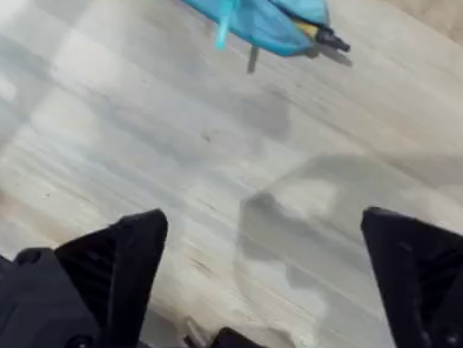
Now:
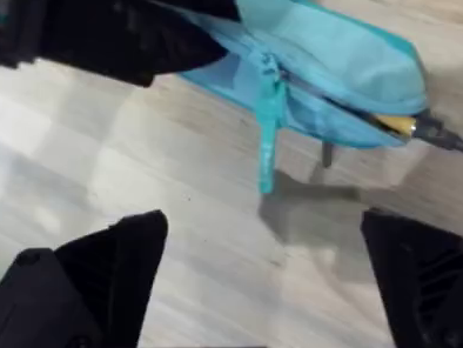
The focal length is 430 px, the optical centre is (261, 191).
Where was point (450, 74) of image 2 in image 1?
[344, 15]
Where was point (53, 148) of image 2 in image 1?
[22, 25]
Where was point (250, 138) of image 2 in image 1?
[202, 39]
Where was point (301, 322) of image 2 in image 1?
[220, 186]
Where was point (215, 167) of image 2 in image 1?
[170, 58]
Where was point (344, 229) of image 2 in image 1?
[262, 115]
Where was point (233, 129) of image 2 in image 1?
[189, 31]
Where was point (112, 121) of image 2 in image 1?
[85, 9]
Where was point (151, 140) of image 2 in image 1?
[118, 30]
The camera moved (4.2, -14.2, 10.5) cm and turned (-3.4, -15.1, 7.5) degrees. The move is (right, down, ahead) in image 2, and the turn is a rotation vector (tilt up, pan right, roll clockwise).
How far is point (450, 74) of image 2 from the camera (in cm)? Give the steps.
Same point in image 1: (344, 15)
Lens distortion: small
Corrected for the turn = (344, 15) rotated by (3.4, 15.1, -7.5) degrees = (446, -51)
Parallax in y = -51 - 74 = -125 px
Pixels from centre = -51 - 191 = -242 px
Depth = (focal length · move down - pixels from centre · move ahead) / parallax = (430 · (-14.2) - (-242) · 10.5) / (-125) = (-6106 - (-2541)) / (-125) = -3565 / (-125) = 28.5 cm
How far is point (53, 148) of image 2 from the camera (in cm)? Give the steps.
Same point in image 1: (22, 25)
Lens distortion: small
Corrected for the turn = (22, 25) rotated by (3.4, 15.1, -7.5) degrees = (132, 38)
Parallax in y = 38 - 148 = -110 px
Pixels from centre = 38 - 191 = -153 px
Depth = (focal length · move down - pixels from centre · move ahead) / parallax = (430 · (-14.2) - (-153) · 10.5) / (-110) = (-6106 - (-1606.5)) / (-110) = -4499.5 / (-110) = 40.9 cm
